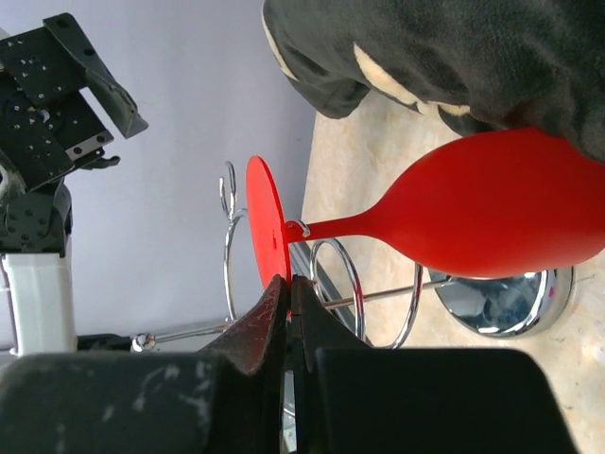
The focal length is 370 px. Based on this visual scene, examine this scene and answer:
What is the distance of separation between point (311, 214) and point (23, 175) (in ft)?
1.694

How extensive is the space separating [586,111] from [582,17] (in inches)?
1.47

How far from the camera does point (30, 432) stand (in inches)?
1.15

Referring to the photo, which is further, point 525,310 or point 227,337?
point 525,310

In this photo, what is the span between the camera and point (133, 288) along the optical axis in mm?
817

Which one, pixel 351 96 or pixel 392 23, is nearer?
pixel 392 23

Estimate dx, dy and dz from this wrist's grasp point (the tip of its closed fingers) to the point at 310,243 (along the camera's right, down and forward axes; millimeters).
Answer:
(20, 7, 603)

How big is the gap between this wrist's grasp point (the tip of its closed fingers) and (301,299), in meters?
0.037

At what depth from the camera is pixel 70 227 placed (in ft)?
1.352

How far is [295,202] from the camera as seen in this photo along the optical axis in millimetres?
852

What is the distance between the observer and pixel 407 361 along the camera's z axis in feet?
0.110

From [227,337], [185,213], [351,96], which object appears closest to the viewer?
[227,337]

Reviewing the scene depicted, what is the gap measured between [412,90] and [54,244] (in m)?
0.373

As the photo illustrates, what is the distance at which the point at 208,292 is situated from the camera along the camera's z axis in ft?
2.959

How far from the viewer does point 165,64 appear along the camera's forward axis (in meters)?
0.608

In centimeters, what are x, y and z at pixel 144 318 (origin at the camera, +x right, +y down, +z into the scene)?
(-37.5, 20.9, 87.4)

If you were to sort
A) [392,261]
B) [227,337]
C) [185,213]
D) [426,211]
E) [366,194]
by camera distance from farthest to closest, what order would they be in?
[185,213], [366,194], [392,261], [426,211], [227,337]

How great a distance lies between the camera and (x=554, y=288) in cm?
28.0

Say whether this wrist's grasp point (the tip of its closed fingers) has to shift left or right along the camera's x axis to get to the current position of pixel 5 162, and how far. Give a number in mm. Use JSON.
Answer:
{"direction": "left", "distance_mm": 212}

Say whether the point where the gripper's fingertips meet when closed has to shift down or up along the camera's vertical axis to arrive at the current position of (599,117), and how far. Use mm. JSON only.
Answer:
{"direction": "up", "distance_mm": 57}

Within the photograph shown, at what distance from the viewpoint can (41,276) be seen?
0.381m

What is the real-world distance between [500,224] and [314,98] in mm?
332

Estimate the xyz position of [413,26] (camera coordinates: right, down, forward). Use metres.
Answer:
(0.051, -0.093, 0.168)

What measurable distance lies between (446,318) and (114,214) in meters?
0.616

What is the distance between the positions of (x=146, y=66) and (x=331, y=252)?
0.439m

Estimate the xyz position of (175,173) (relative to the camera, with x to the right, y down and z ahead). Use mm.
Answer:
(-245, -109, 712)

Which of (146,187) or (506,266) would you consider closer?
(506,266)
